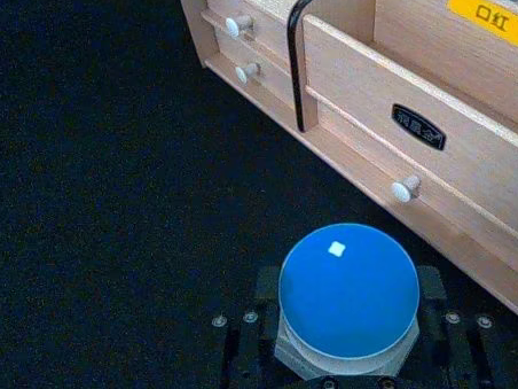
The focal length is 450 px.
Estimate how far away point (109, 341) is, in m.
0.215
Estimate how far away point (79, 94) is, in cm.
33.1
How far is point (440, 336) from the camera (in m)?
0.136
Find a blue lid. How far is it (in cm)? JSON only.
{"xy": [348, 285], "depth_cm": 15.5}
